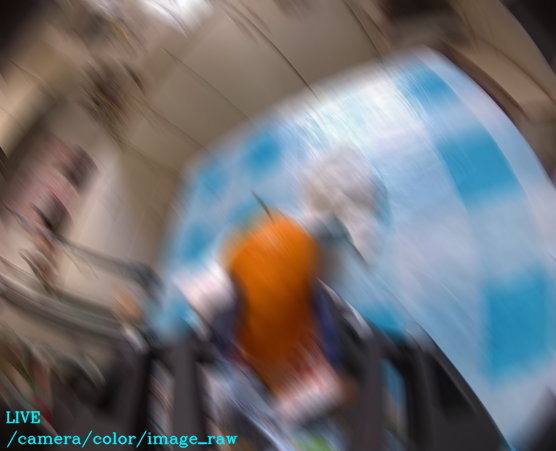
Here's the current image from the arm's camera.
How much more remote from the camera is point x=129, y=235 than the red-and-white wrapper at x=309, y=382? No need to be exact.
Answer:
966 millimeters.
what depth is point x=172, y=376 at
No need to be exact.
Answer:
49 millimeters.
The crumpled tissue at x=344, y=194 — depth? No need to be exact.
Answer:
160 millimeters.
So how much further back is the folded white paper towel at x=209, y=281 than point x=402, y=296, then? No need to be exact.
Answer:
20 millimeters.
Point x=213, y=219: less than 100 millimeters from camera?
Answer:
No.
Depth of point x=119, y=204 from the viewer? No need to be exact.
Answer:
1027 millimeters.
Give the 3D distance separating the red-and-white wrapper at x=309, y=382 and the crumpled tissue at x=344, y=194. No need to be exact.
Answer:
132 millimeters.
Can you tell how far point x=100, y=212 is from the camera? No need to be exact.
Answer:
911 millimeters.
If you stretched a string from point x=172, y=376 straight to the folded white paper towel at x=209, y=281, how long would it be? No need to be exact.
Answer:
87 millimeters.
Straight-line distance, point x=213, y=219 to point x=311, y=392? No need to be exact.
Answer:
256 millimeters.
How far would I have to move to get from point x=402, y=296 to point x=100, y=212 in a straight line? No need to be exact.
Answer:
1368 millimeters.
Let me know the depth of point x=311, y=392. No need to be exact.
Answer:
79 millimeters.
